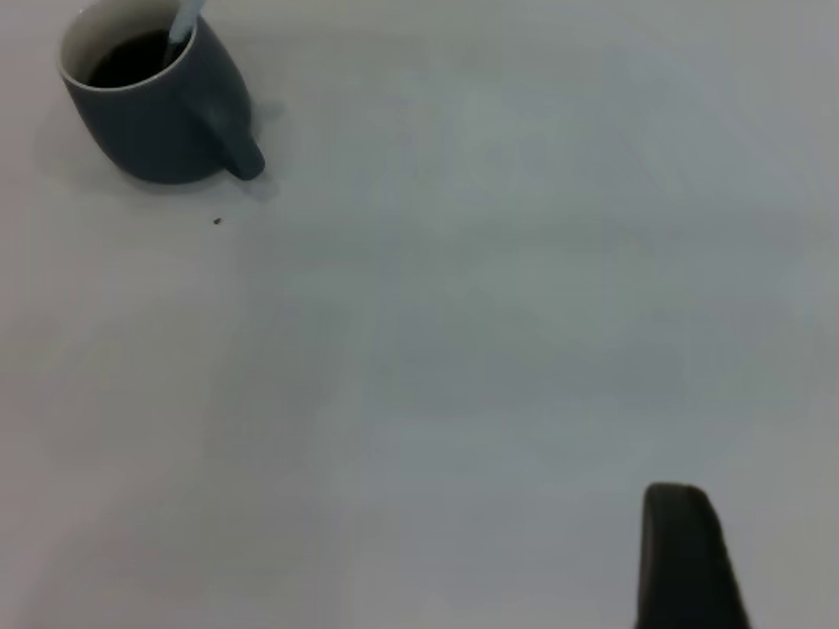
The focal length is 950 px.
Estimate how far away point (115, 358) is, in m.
0.544
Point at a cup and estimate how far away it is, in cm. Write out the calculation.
Pixel: (159, 101)
Opposite edges: (93, 136), (230, 58)
Size in pixels = sqrt((230 - 93)^2 + (136 - 58)^2) = 158 px
Actual size: about 9.2 cm
Depth = focal length * actual size / size in pixels = 950 * 9.2 / 158 = 55.3 cm
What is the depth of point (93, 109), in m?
0.547
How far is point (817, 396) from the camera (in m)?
0.506
